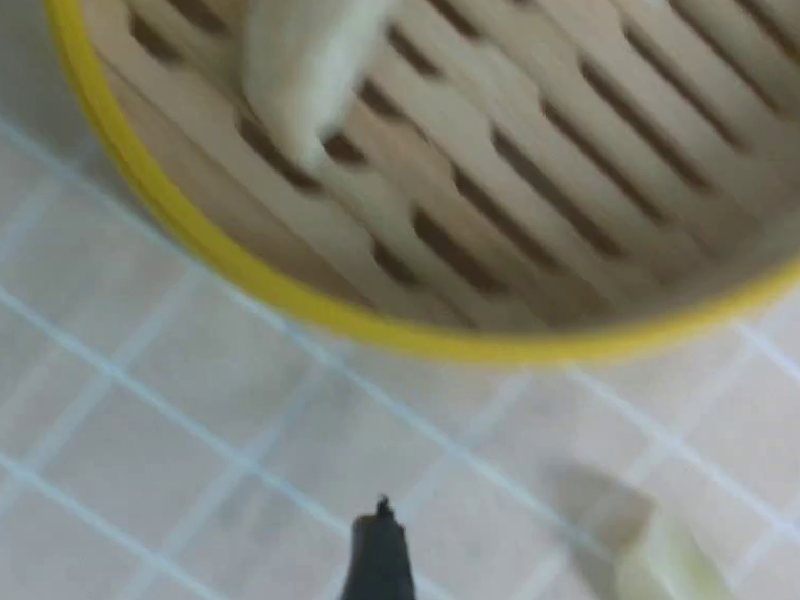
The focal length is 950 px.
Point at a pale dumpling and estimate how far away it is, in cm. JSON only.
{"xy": [323, 4], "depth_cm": 22.9}
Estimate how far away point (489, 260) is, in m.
0.252
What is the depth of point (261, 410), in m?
0.274
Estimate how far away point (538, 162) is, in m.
0.252
